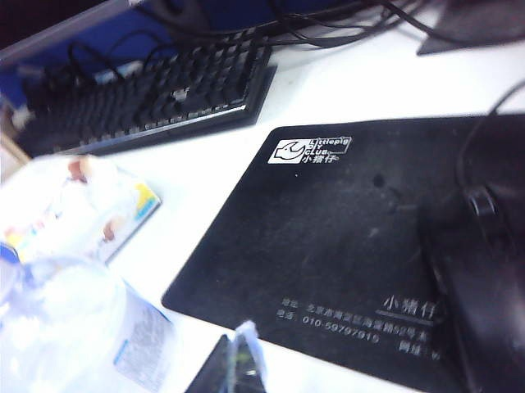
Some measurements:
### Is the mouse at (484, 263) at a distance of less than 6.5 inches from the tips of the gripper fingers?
Yep.

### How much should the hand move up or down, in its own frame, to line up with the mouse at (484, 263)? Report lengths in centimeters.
3.2 centimeters down.

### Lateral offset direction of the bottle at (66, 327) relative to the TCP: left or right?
Left.

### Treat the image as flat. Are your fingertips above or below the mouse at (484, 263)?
Below.

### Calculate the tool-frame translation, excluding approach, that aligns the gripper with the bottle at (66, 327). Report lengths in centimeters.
8.5 centimeters to the left, 6.0 centimeters down.

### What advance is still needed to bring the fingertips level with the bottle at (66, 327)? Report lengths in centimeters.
5.1 centimeters.

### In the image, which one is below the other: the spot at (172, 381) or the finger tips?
The spot at (172, 381).

